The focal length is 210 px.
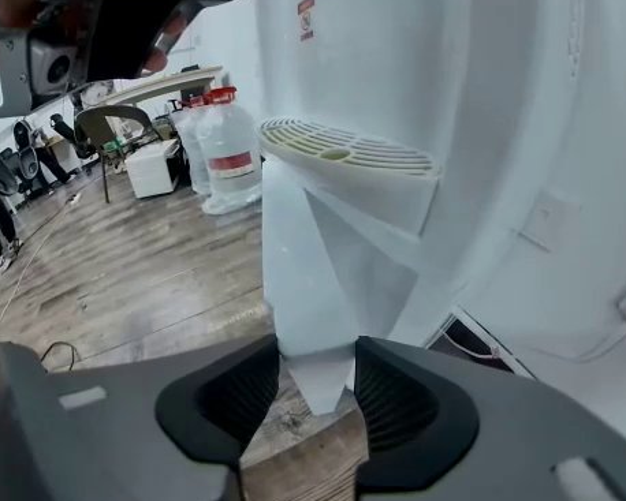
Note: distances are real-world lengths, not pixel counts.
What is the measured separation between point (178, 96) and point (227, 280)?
3825mm

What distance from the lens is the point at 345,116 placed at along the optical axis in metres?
0.146

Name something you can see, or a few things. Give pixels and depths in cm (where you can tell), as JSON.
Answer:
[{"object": "slotted drip tray", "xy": [345, 148], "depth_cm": 12.6}, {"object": "wooden floor", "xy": [111, 264]}, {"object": "water bottle", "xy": [224, 148]}]

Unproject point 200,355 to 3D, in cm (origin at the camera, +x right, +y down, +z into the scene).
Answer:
(-4.4, 4.1, 7.1)

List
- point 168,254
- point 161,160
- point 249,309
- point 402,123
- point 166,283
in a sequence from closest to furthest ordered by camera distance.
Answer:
point 402,123, point 249,309, point 166,283, point 168,254, point 161,160

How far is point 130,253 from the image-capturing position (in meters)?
0.740

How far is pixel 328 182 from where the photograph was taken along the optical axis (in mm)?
126

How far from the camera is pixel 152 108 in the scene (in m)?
2.485

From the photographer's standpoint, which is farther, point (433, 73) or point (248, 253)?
point (248, 253)

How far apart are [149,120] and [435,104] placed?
171.0cm

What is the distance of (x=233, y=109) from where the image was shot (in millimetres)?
729

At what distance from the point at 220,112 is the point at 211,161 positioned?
21.6 cm

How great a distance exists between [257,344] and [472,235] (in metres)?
0.109

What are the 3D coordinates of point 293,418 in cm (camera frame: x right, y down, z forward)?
(-3.9, 33.2, 34.9)

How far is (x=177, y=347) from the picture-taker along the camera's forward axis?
461 millimetres

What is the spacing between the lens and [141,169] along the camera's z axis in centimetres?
96.8

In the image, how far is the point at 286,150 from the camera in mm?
144

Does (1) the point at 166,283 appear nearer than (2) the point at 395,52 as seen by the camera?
No
